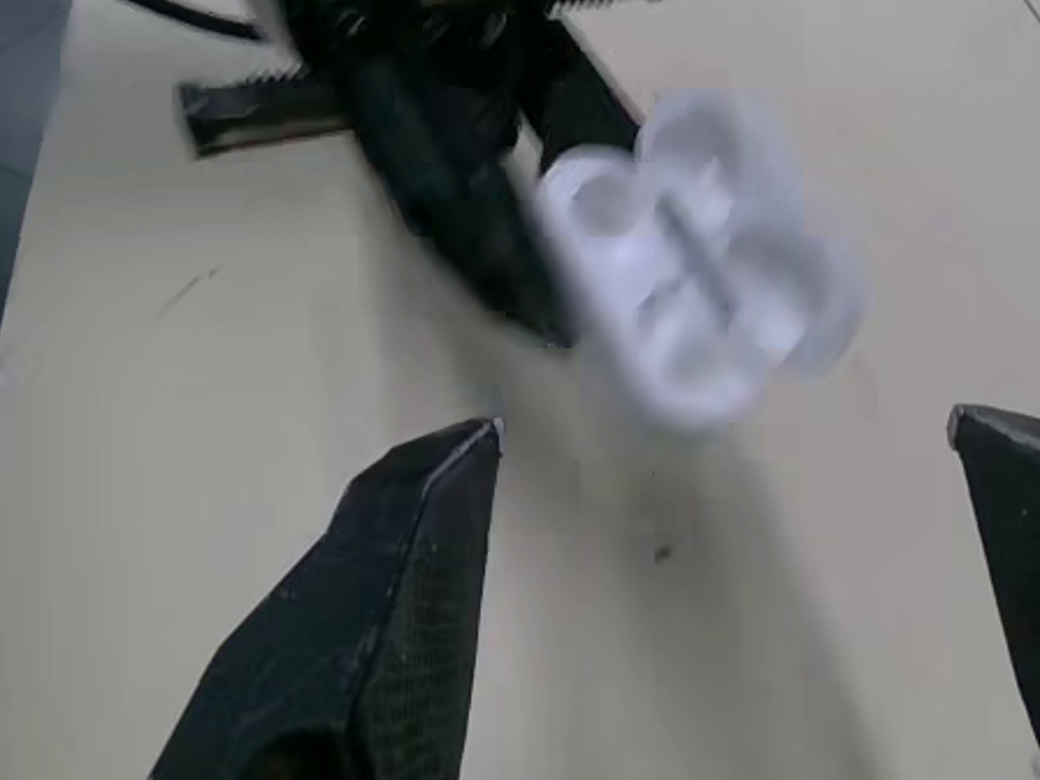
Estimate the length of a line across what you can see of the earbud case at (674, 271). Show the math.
Actual size ≈ 4.2 cm
Edges: (587, 323), (801, 198)
Apparent size = √((801 − 587)² + (323 − 198)²) = 248 px
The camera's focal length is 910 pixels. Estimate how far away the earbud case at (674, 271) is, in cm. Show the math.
Distance from the camera = focal length × actual size ÷ apparent size = 910 × 4.2 ÷ 248 = 15.4 cm
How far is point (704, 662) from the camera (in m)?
0.225
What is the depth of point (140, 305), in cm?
25.5
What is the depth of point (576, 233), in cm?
14.3
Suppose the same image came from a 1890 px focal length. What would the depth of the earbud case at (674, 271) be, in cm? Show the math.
Distance from the camera = focal length × actual size ÷ apparent size = 1890 × 4.2 ÷ 248 = 32.0 cm
